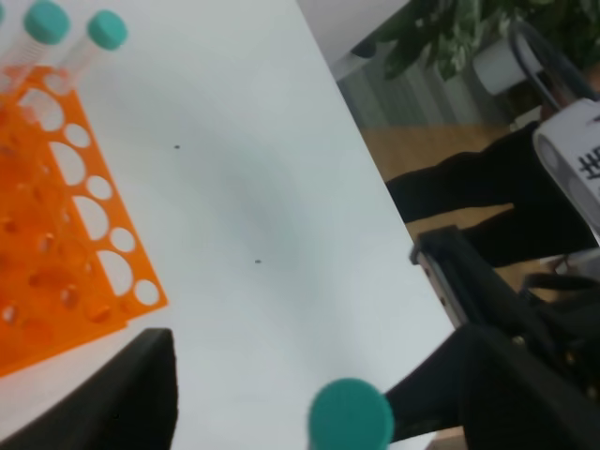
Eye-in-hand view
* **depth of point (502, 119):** 4.059 metres
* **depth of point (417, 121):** 2.864 metres
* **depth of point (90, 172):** 0.358 metres
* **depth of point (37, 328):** 0.311 metres
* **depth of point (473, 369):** 0.116 metres
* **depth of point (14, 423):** 0.323 metres
